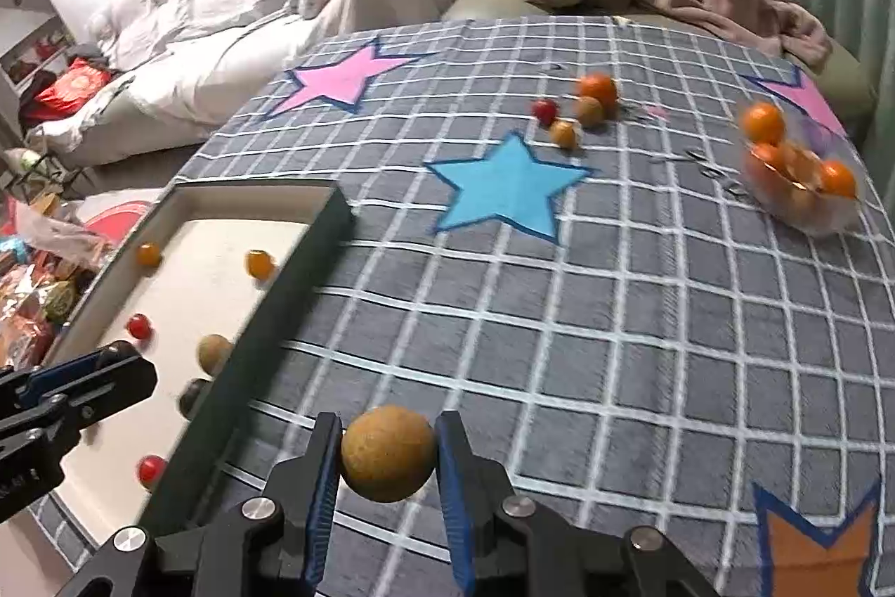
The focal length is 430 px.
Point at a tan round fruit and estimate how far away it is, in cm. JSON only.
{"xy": [388, 453], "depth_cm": 10.2}
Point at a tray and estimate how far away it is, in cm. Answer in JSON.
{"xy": [284, 288], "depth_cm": 26.8}
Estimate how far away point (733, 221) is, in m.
0.221
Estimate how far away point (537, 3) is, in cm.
66.1
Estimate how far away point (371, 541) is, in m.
0.187
